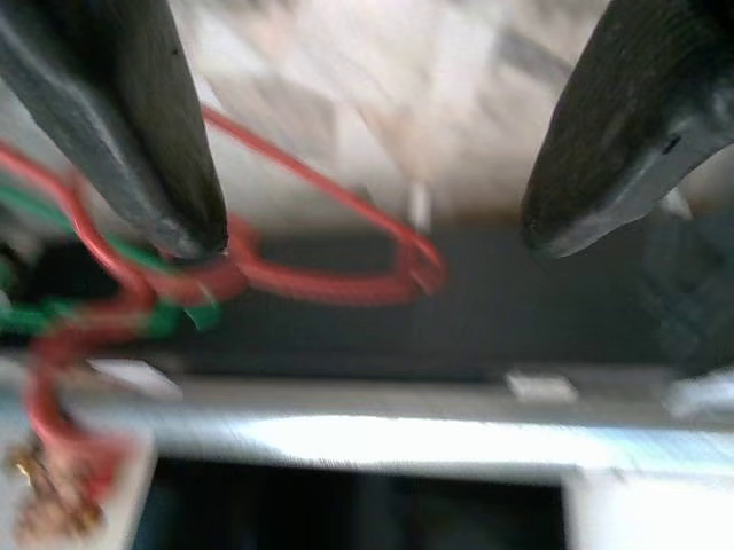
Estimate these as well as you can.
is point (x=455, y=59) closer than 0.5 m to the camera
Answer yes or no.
No.
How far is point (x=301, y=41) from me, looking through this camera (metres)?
0.929
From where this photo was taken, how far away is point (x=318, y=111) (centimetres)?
107.8
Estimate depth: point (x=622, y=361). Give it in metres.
0.838
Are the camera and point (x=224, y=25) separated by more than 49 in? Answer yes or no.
No.
